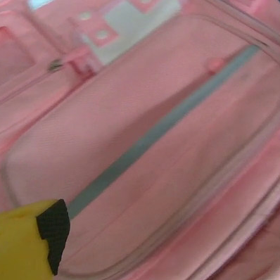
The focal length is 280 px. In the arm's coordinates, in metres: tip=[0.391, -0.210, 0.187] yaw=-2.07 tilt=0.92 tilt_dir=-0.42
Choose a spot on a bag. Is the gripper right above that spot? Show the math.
Bag: at (184, 126)
Where the gripper would land: (192, 230)
Gap right in the picture ≈ -0.006 m
Gap up in the picture ≈ 0.069 m
Picture right, in the arm's axes = (cos(yaw), sin(yaw)) = (cos(-2.07), sin(-2.07)) = (-0.479, -0.878)
Picture up, in the arm's axes = (-sin(yaw), cos(yaw)) = (0.878, -0.479)
Move = gap right × picture right + gap up × picture up = -0.006 × (-0.479, -0.878) + 0.069 × (0.878, -0.479) = (0.063, -0.028) m
Goal = tip + move = (0.391, -0.210) + (0.063, -0.028) = (0.454, -0.238) m
Length of the move = √(0.063² + (-0.028)²) = 0.069 m
Lined up (within 0.02 m)? 0.069 ≥ 0.02, so no
